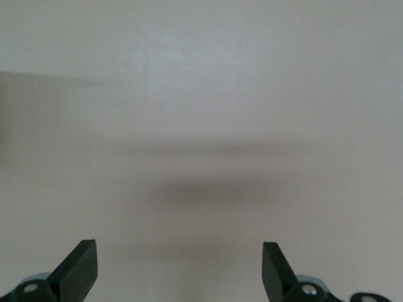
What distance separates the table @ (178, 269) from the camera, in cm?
60.0 cm
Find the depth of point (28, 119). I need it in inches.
21.2 in
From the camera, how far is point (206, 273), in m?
0.603 m
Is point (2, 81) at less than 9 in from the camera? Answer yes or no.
no
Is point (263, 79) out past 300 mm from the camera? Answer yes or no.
yes
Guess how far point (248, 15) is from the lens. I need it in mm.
506 mm
